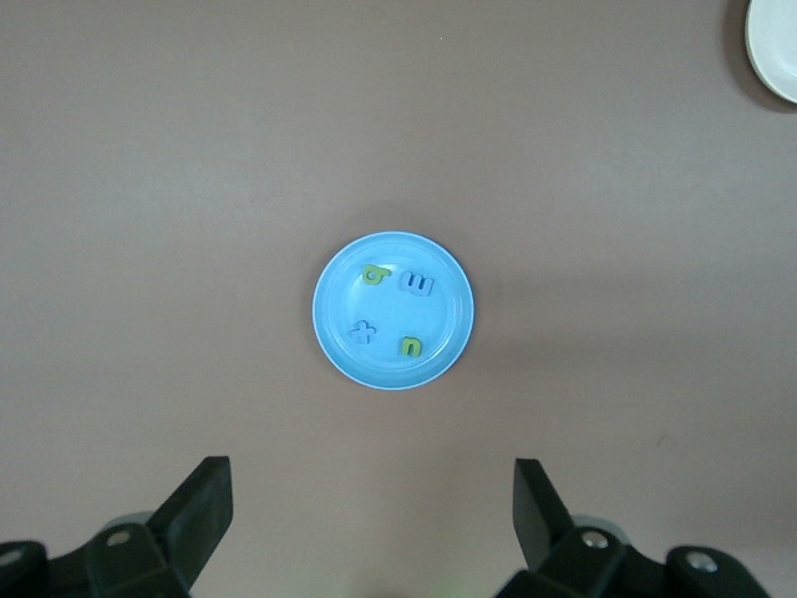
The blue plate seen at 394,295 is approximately 199 mm in width.
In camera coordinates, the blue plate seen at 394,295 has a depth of 615 mm.
